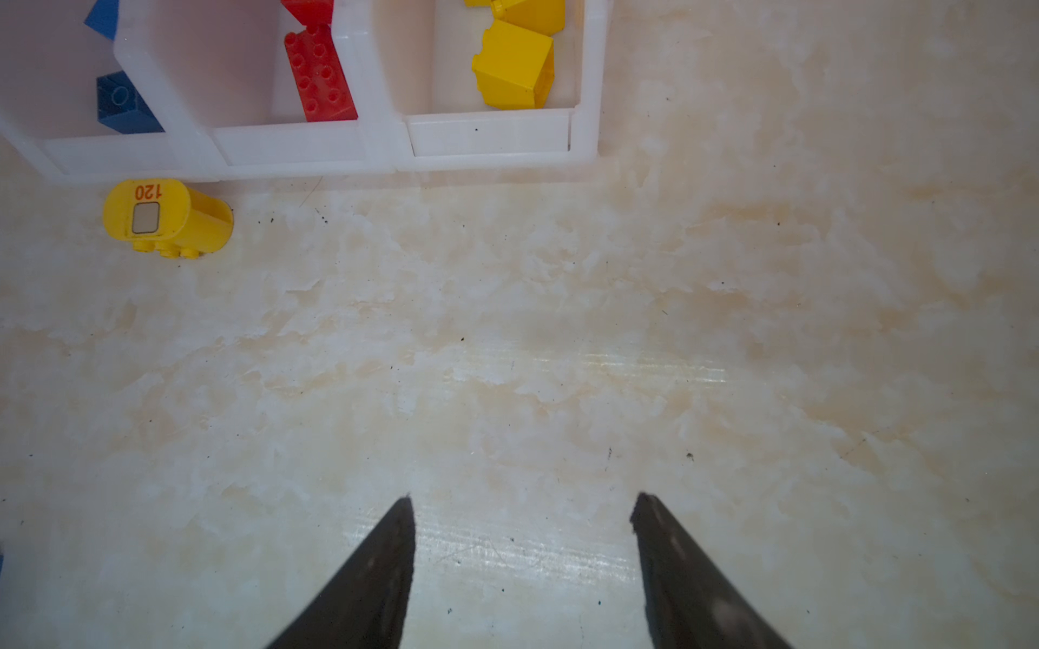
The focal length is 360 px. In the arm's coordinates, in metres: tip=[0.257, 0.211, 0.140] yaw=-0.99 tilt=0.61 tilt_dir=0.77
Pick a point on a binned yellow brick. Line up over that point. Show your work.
Binned yellow brick: pixel (514, 64)
Spot straight below the gripper: (548, 428)
Offset right in the picture ≈ -0.014 m
Offset up in the picture ≈ 0.197 m
Picture right, in the arm's axes = (cos(yaw), sin(yaw)) = (cos(-0.99), sin(-0.99)) = (0.549, -0.836)
Picture up, in the arm's axes = (-sin(yaw), cos(yaw)) = (0.836, 0.549)
Move = offset right × picture right + offset up × picture up = -0.014 × (0.549, -0.836) + 0.197 × (0.836, 0.549) = (0.157, 0.120) m
Goal = tip + move = (0.257, 0.211) + (0.157, 0.120) = (0.414, 0.331) m
Length of the move = √(0.157² + 0.120²) = 0.198 m
Already lined up (within 0.02 m)? 0.198 ≥ 0.02, so no
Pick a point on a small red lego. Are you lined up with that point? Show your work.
Small red lego: pixel (319, 75)
Spot straight below the gripper: (548, 428)
Offset right in the picture ≈ -0.145 m
Offset up in the picture ≈ 0.213 m
Picture right, in the arm's axes = (cos(yaw), sin(yaw)) = (cos(-0.99), sin(-0.99)) = (0.549, -0.836)
Picture up, in the arm's axes = (-sin(yaw), cos(yaw)) = (0.836, 0.549)
Move = offset right × picture right + offset up × picture up = -0.145 × (0.549, -0.836) + 0.213 × (0.836, 0.549) = (0.098, 0.238) m
Goal = tip + move = (0.257, 0.211) + (0.098, 0.238) = (0.355, 0.449) m
Length of the move = √(0.098² + 0.238²) = 0.257 m
Lined up (within 0.02 m)? 0.257 ≥ 0.02, so no
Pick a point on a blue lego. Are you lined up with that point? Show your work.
Blue lego: pixel (124, 113)
Spot straight below the gripper: (548, 428)
Offset right in the picture ≈ -0.287 m
Offset up in the picture ≈ 0.198 m
Picture right, in the arm's axes = (cos(yaw), sin(yaw)) = (cos(-0.99), sin(-0.99)) = (0.549, -0.836)
Picture up, in the arm's axes = (-sin(yaw), cos(yaw)) = (0.836, 0.549)
Move = offset right × picture right + offset up × picture up = -0.287 × (0.549, -0.836) + 0.198 × (0.836, 0.549) = (0.008, 0.349) m
Goal = tip + move = (0.257, 0.211) + (0.008, 0.349) = (0.265, 0.560) m
Length of the move = √(0.008² + 0.349²) = 0.349 m
Lined up (within 0.02 m)? 0.349 ≥ 0.02, so no
